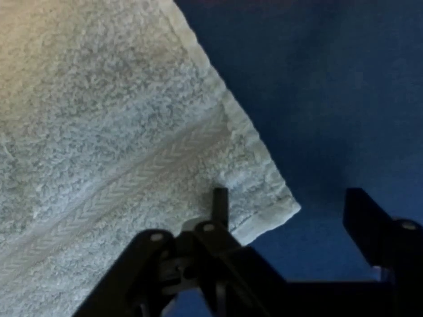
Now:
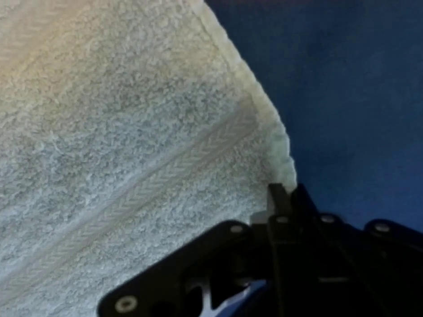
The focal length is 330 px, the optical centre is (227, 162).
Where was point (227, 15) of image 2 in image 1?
[201, 17]
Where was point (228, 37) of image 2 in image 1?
[197, 42]
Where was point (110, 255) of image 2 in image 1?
[66, 270]
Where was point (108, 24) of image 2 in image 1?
[67, 20]
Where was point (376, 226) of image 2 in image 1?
on the gripper
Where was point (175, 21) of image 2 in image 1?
[141, 19]
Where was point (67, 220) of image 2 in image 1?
[20, 231]
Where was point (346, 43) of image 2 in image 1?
[329, 53]
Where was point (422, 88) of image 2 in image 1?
[408, 104]
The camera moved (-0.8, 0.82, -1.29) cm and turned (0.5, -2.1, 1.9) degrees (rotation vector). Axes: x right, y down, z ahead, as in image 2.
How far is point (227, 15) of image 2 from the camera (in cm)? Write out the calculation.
Match in image 1: (201, 17)
Lens distortion: small
Without the rotation = (201, 17) rotated by (-0.5, 2.1, -1.9) degrees = (209, 22)
Parallax in x = 209 - 227 = -18 px
Pixels from centre = 209 - 227 = -18 px
Depth = (focal length * move right - pixels from centre * move ahead) / parallax = (330 * (-0.8) - (-18) * (-1.29)) / (-18) = (-264 - 23.22) / (-18) = -287.22 / (-18) = 16.0 cm
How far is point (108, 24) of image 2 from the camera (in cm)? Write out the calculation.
Match in image 1: (67, 20)
Lens distortion: small
Without the rotation = (67, 20) rotated by (-0.5, 2.1, -1.9) degrees = (78, 31)
Parallax in x = 78 - 108 = -30 px
Pixels from centre = 78 - 227 = -149 px
Depth = (focal length * move right - pixels from centre * move ahead) / parallax = (330 * (-0.8) - (-149) * (-1.29)) / (-30) = (-264 - 192.21) / (-30) = -456.21 / (-30) = 15.2 cm
